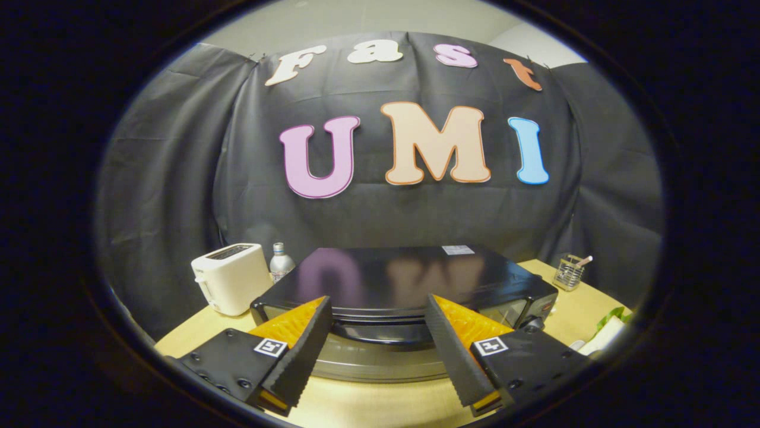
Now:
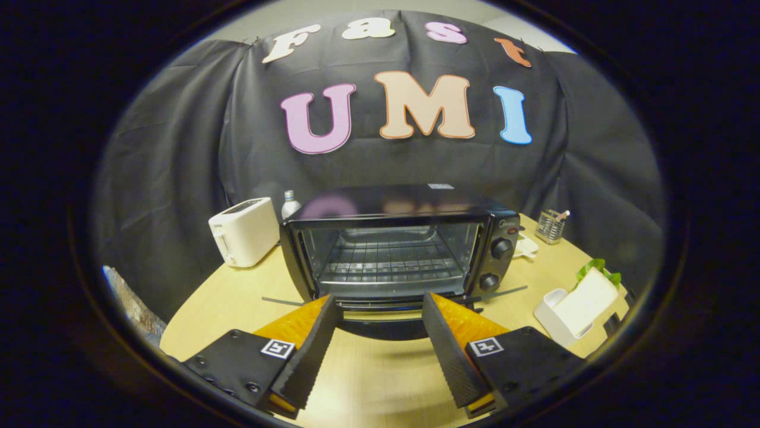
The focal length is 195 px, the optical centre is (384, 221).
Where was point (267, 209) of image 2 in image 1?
[256, 258]
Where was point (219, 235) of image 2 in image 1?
[202, 281]
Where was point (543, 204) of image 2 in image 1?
[557, 246]
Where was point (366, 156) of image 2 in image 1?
[370, 203]
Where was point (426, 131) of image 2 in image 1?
[438, 175]
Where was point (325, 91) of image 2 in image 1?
[327, 125]
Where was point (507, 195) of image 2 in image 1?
[524, 242]
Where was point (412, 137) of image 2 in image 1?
[422, 182]
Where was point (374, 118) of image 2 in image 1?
[380, 159]
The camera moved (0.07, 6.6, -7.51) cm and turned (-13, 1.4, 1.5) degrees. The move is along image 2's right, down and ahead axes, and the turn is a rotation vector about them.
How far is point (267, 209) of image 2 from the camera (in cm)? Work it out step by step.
Same point in image 1: (256, 258)
Lens distortion: too large to triangulate
Depth ≈ 51.5 cm
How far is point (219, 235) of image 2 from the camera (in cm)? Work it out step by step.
Same point in image 1: (202, 281)
Lens distortion: too large to triangulate
Depth ≈ 36.9 cm
